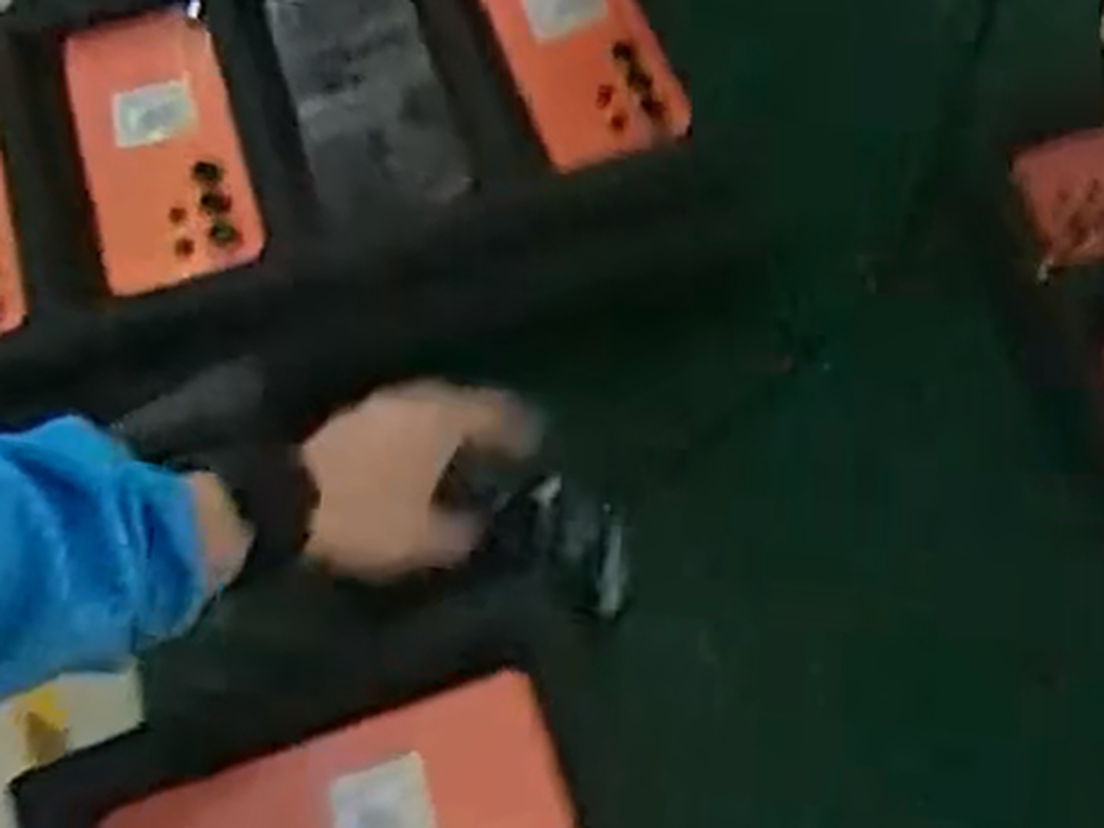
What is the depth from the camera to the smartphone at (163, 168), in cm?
82.3
